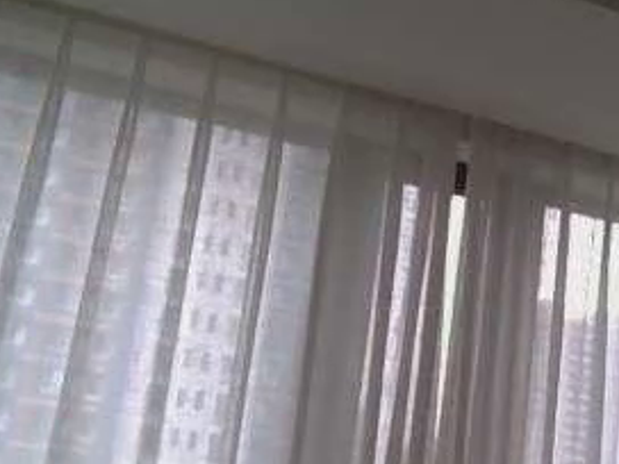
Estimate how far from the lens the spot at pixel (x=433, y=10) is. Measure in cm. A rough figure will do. 213 cm
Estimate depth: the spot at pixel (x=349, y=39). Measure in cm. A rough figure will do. 236 cm
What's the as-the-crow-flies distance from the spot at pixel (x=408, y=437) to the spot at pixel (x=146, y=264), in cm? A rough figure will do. 85 cm
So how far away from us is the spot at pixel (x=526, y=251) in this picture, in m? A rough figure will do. 2.76 m
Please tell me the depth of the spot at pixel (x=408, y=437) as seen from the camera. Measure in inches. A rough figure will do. 98 in
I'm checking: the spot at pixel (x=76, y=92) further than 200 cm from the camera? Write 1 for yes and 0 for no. 1
